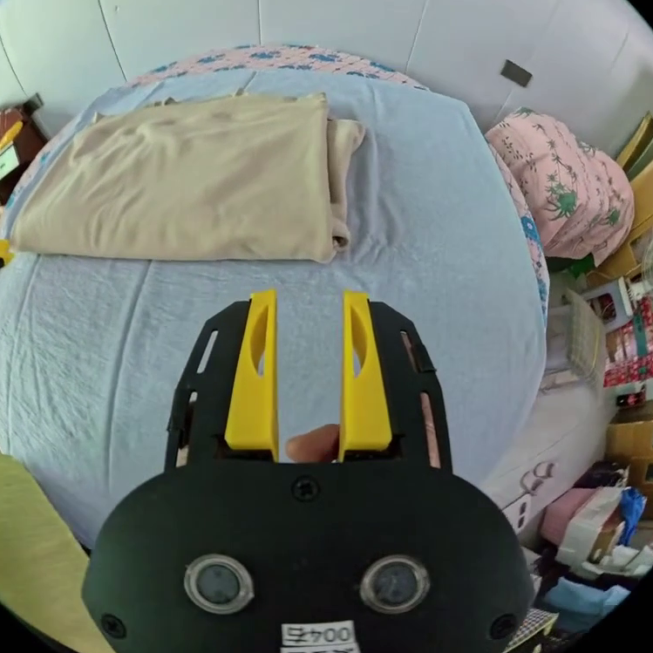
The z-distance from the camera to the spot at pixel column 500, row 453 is 23.4 centimeters.
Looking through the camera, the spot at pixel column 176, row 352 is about 21.4 centimeters away.
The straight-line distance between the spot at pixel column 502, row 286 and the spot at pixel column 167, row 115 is 64.2 centimeters.
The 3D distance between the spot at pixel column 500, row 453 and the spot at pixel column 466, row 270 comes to 23.4 centimeters.
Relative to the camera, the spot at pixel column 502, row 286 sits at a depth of 28.1 centimeters.
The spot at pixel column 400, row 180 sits 29.9 centimeters from the camera.
